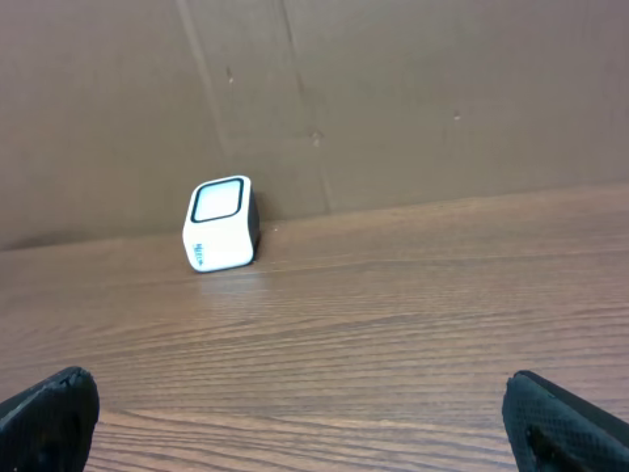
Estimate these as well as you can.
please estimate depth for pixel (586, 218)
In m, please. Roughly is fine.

About 0.49 m

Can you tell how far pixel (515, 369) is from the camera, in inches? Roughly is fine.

About 13 in

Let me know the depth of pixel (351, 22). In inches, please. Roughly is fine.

About 21 in

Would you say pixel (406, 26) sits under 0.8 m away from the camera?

Yes

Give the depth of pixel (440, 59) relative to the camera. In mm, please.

About 531 mm

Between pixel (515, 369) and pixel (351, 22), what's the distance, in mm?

About 437 mm

